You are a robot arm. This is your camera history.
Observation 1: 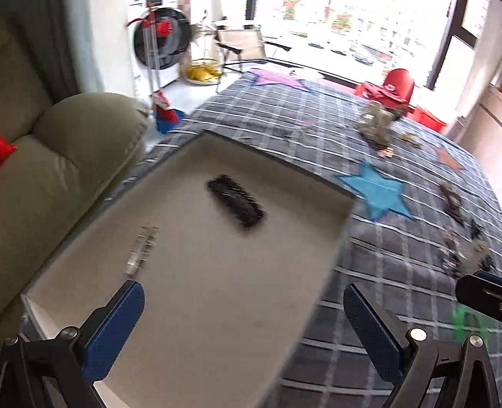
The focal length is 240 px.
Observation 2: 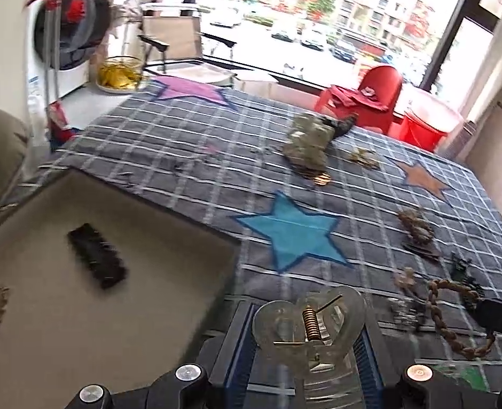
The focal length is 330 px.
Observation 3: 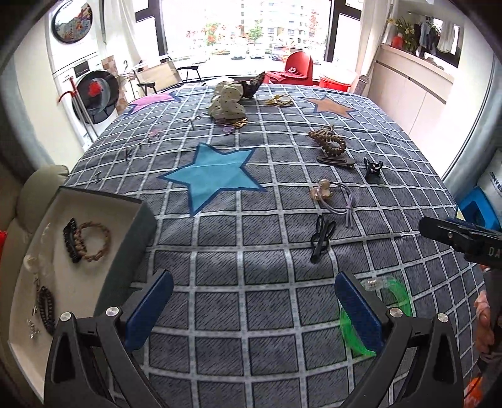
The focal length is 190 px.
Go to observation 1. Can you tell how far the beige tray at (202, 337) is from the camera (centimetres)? Maybe 16.7 cm.
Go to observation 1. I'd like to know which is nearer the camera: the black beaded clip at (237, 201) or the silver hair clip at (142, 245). The silver hair clip is closest.
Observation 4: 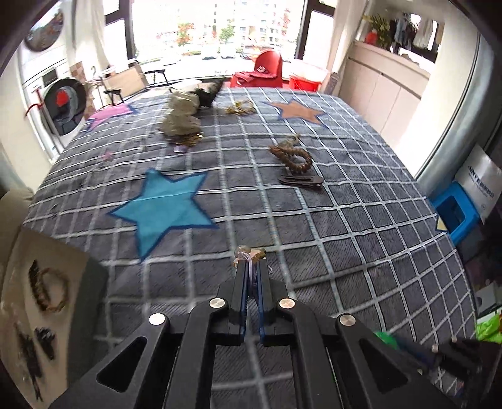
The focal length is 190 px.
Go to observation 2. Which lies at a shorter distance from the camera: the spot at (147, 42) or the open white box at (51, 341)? Should be the open white box at (51, 341).
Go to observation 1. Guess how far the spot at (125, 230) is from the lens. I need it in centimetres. Estimated at 22.1 cm.
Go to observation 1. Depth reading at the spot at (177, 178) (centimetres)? Maybe 27.1 cm.
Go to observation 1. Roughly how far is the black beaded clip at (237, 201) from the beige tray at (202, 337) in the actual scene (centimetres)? About 14.0 cm, straight-line.
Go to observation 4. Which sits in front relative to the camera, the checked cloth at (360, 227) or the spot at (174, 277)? The spot at (174, 277) is the nearer one.
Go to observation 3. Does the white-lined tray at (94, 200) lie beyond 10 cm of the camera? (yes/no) Yes.
